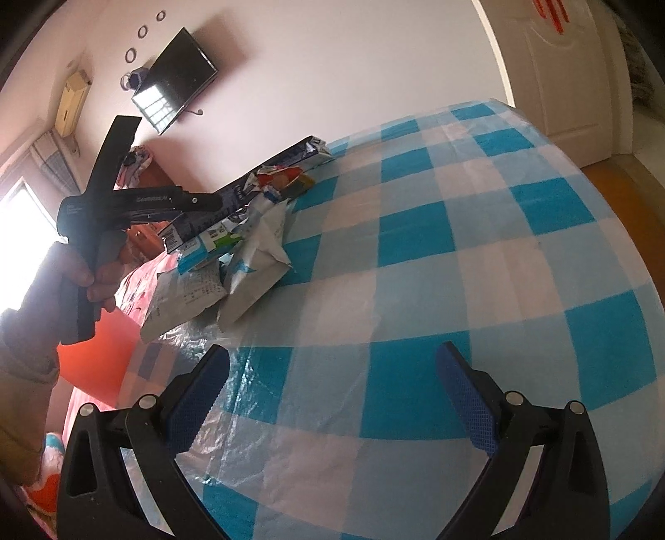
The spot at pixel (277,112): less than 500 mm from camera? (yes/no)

No.

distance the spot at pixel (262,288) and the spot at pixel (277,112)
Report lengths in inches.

Roughly 56.1 in.

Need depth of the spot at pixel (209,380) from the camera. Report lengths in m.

Roughly 0.088 m.

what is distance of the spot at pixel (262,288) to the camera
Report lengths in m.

Roughly 0.204 m.

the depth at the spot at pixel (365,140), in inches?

Roughly 13.5 in.

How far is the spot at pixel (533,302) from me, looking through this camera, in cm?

Roughly 10.7 cm.

